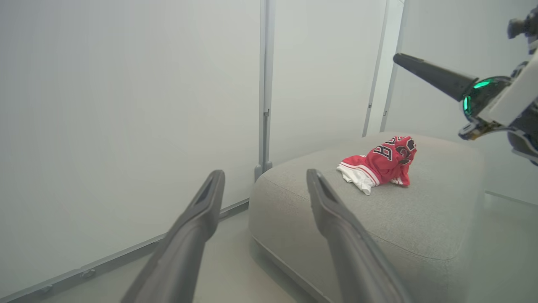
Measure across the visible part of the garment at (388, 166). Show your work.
Real size: about 17.0 cm
Edges: (351, 183), (415, 155)
Size in pixels = sqrt((415 - 351)^2 + (183 - 155)^2) = 70 px
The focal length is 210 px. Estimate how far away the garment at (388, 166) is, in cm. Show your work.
Distance = focal length * real size / size in pixels = 210 * 17.0 / 70 = 51.0 cm
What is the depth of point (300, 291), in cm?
59.7
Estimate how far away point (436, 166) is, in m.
0.65
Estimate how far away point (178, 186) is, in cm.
71.2
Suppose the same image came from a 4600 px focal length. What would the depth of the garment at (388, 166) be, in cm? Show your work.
Distance = focal length * real size / size in pixels = 4600 * 17.0 / 70 = 1117.1 cm
